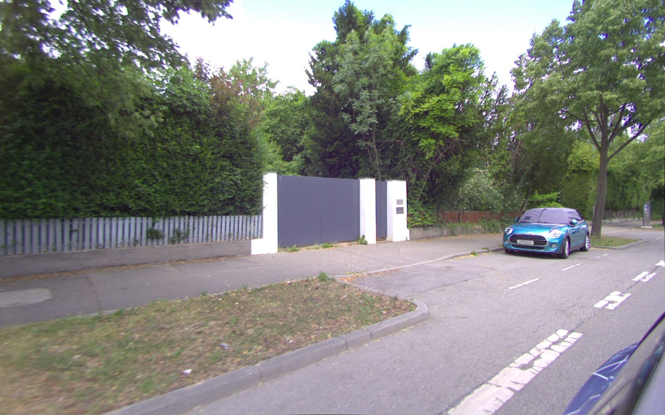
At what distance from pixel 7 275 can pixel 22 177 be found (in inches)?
61.9

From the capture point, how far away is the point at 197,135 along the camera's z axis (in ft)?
24.9

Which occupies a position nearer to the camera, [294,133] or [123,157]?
[123,157]

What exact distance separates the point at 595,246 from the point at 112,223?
15.0m

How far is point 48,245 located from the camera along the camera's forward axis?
609 centimetres

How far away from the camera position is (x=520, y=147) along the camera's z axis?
59.7 ft

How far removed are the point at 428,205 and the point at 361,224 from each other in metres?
3.89

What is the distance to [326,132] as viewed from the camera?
1479 cm

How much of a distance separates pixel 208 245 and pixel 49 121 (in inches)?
144

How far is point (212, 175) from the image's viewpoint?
7.78 metres

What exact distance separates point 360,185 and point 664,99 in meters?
10.8

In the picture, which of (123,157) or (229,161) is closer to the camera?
(123,157)

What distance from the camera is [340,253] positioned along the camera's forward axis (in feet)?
30.4

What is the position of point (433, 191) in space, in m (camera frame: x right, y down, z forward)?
(4.28, -0.48, 14.00)

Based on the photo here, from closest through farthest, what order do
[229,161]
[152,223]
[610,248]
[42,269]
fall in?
1. [42,269]
2. [152,223]
3. [229,161]
4. [610,248]

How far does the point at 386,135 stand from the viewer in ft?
44.8

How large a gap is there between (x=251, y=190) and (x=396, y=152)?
7022mm

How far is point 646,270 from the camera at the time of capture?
7890mm

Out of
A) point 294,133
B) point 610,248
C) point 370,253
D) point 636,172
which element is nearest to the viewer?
point 370,253

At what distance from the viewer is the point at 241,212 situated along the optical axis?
8579 millimetres

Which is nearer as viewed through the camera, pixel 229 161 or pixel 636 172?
pixel 229 161

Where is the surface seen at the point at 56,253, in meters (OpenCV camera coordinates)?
(-4.81, 0.86, 6.09)

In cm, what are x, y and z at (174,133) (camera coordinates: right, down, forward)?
(-324, -142, 725)
